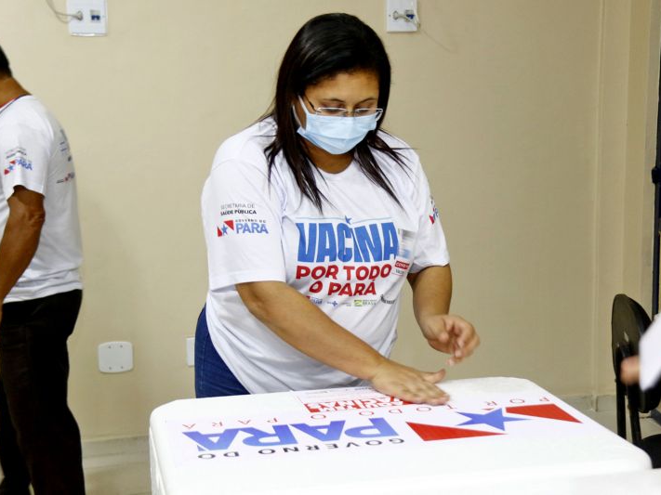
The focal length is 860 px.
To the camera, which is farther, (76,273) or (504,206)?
(504,206)

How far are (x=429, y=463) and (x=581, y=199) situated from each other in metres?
2.51

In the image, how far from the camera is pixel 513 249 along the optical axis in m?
3.35

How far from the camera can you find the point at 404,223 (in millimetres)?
1570

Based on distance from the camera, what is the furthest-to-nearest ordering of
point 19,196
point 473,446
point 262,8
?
point 262,8, point 19,196, point 473,446

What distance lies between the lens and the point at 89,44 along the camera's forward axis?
291 centimetres

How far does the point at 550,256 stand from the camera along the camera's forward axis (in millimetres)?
3380

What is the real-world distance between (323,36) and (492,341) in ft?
7.10

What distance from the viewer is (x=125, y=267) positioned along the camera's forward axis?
304 centimetres

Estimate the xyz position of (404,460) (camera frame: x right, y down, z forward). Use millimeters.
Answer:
(92, 263, 1065)

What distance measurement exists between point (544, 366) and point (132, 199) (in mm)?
1742

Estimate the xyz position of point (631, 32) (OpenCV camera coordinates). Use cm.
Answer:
(115, -82, 327)

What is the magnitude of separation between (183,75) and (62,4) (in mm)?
448

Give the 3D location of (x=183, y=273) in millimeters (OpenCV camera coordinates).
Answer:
(-524, 93, 3092)

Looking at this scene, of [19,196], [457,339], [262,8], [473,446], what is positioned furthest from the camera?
[262,8]

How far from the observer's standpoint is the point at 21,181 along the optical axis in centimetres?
222

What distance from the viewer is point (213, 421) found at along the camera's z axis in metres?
1.21

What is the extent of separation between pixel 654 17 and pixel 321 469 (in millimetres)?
2680

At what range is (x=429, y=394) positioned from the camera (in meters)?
1.31

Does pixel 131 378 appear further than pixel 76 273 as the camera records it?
Yes

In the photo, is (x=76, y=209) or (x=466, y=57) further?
(x=466, y=57)

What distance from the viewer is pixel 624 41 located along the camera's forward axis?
3.29 meters

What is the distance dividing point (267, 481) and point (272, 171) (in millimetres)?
636
